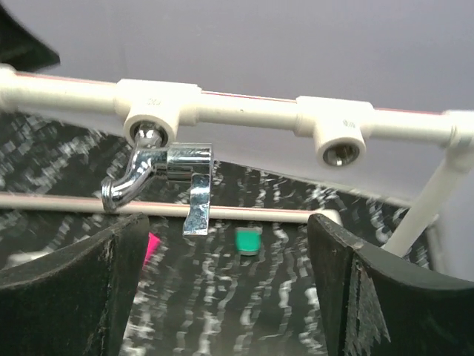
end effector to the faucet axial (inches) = 2
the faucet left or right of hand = left
